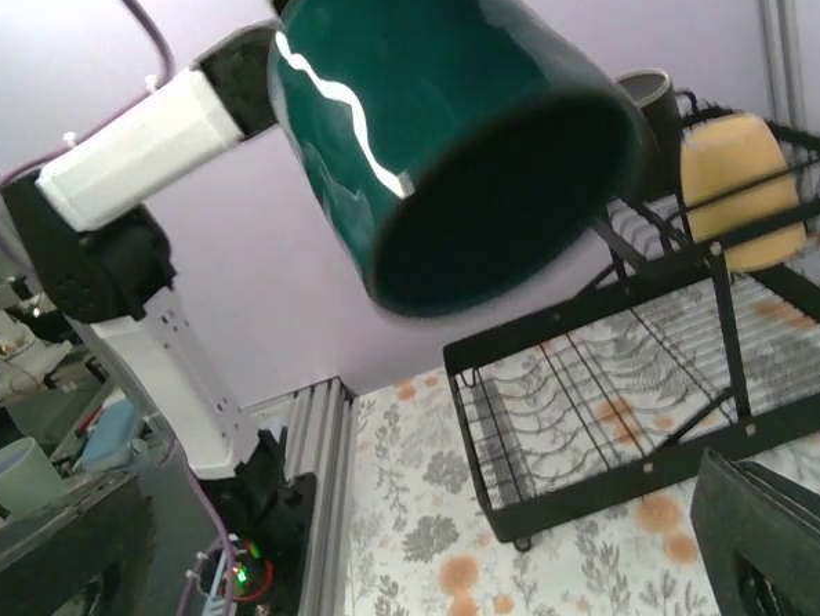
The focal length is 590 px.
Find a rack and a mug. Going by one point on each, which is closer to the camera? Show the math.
Rack: pixel (695, 359), depth ≈ 69.0 cm
Mug: pixel (646, 84), depth ≈ 58.5 cm
Compare the depths: 58.5 < 69.0
Closer: mug
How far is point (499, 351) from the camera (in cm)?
79.4
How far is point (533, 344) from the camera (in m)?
0.797
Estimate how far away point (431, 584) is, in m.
0.572
